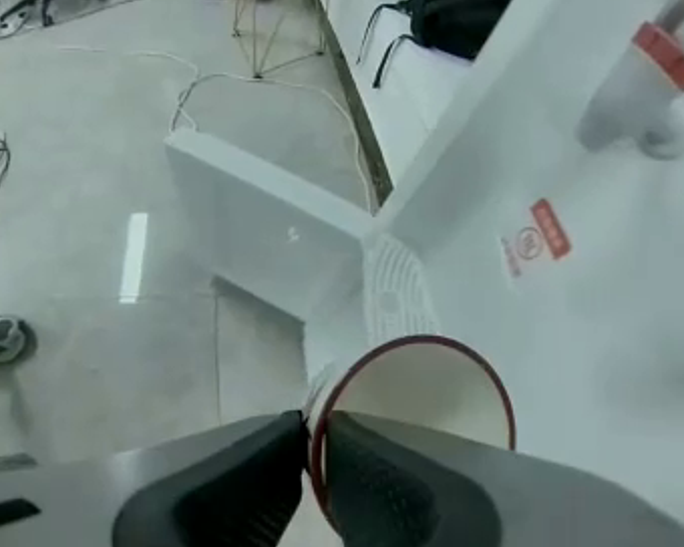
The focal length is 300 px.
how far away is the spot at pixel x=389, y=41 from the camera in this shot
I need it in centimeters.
Maybe 79.9 cm.
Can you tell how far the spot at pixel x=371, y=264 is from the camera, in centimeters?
It's about 28.6 cm away.
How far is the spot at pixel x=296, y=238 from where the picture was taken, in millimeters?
408 mm from the camera.
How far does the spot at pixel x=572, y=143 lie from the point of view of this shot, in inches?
Looks like 5.9 in.
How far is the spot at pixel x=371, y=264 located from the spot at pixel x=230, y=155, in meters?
approx 0.231 m
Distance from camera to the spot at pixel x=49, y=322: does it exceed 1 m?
No.
